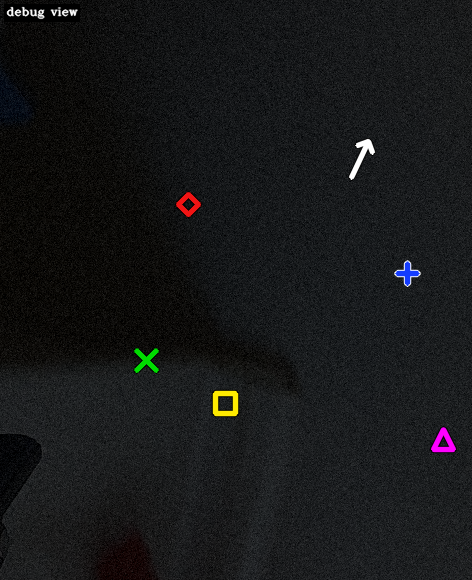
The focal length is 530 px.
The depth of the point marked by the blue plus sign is 31 centimetres.
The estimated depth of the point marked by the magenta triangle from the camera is 29 centimetres.
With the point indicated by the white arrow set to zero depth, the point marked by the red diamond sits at 7 centimetres.
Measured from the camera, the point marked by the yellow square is 35 centimetres away.
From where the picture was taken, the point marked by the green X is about 31 centimetres away.
